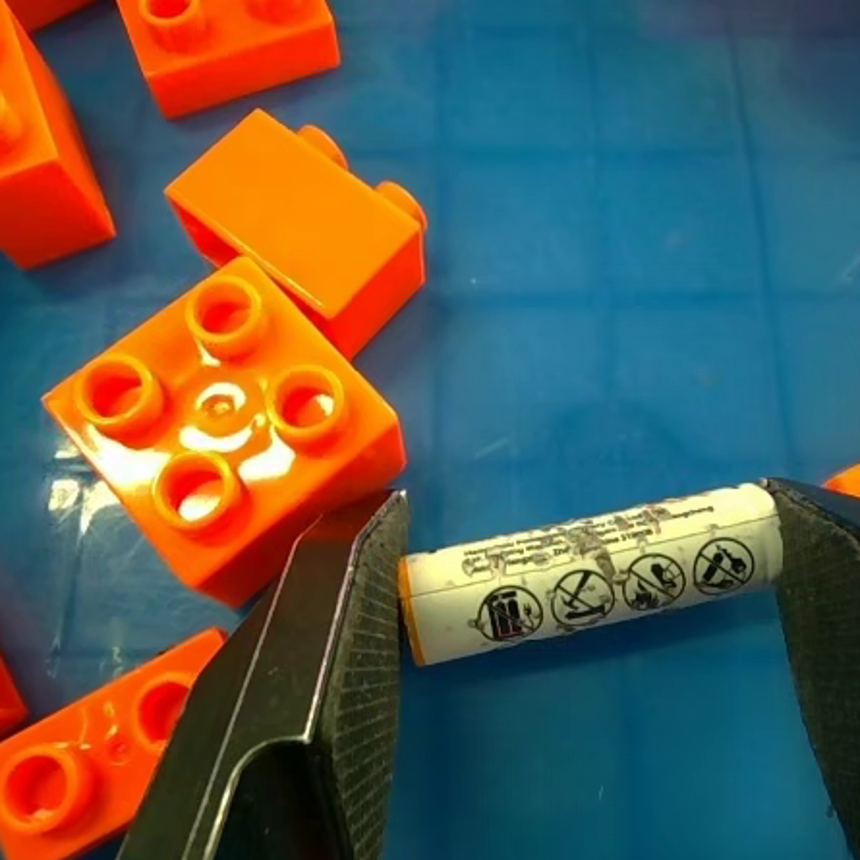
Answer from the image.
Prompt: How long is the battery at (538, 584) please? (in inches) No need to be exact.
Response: Probably 2 inches.

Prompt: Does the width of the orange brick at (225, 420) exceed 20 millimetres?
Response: Yes

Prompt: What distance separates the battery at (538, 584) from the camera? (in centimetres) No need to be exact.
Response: Roughly 10 centimetres.

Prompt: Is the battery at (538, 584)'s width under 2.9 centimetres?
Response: Yes

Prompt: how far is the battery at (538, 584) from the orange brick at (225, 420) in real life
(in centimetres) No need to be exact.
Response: It's about 4 centimetres.

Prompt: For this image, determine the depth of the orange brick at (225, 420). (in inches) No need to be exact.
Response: 4 inches, roughly.

